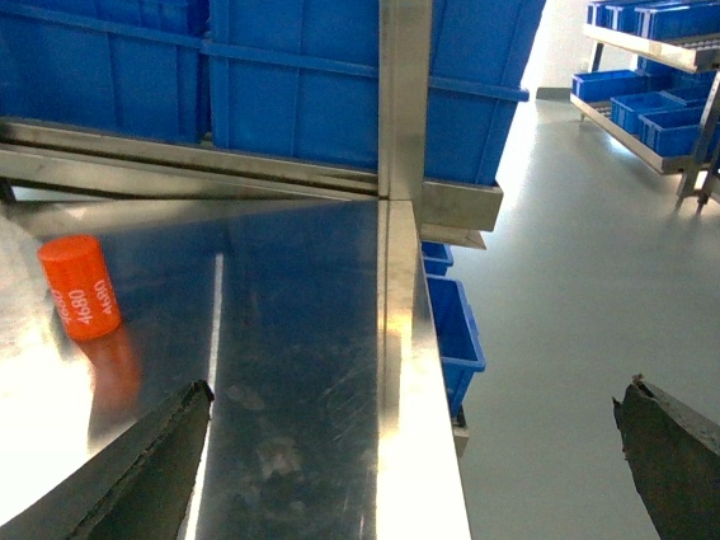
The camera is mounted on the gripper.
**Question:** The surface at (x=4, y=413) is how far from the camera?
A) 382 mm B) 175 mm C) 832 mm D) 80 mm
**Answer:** A

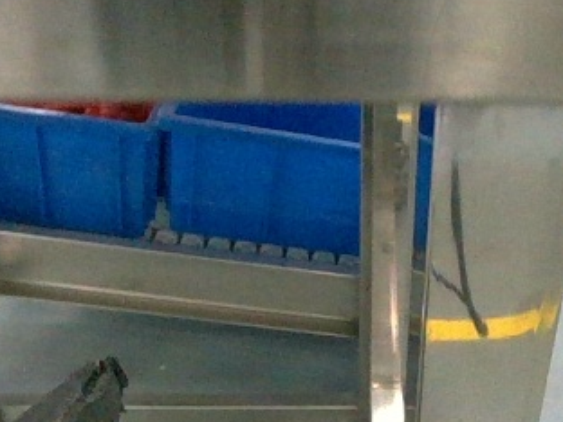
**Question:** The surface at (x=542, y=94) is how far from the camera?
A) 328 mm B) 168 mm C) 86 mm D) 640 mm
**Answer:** B

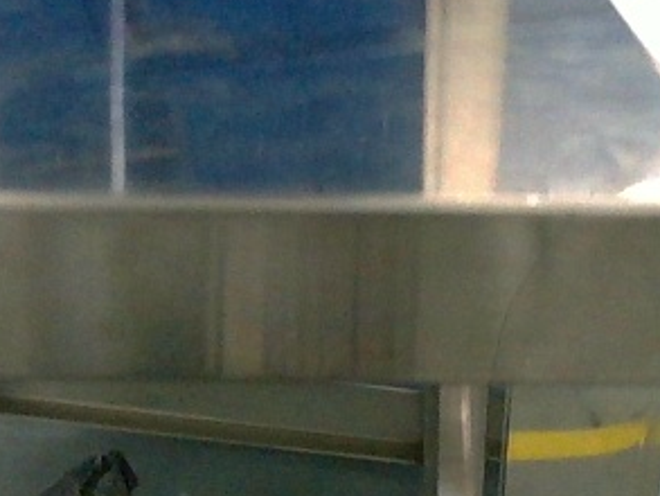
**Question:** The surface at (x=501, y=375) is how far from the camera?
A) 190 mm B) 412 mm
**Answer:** A

